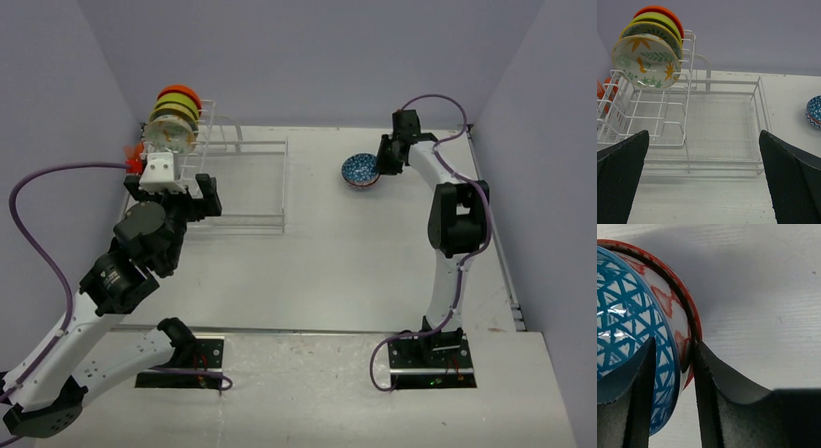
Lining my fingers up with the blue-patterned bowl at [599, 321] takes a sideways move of 6 centimeters to the left.
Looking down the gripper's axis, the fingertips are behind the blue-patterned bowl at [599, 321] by 3 centimeters.
